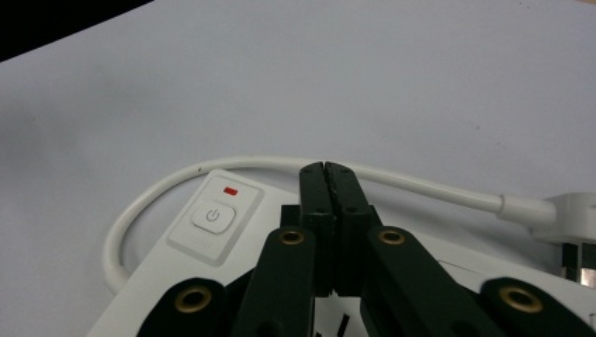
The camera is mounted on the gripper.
Distance of the point at (52, 204) from the lens (cm)?

It's roughly 18.1 cm from the lens.

camera to the point at (191, 44) distance pls
Measure in cm.

Somewhere near 28.4 cm.

distance from the point at (471, 34) to the point at (297, 233) (cm)?

Looks like 24.5 cm.

How much greater is the camera distance to the point at (471, 34) than to the point at (353, 261) (cm)?

16.3 cm farther.

